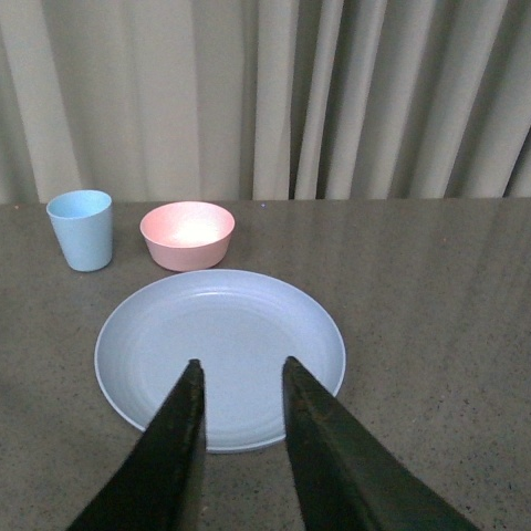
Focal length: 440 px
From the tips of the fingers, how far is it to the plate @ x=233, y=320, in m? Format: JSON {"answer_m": 0.363}
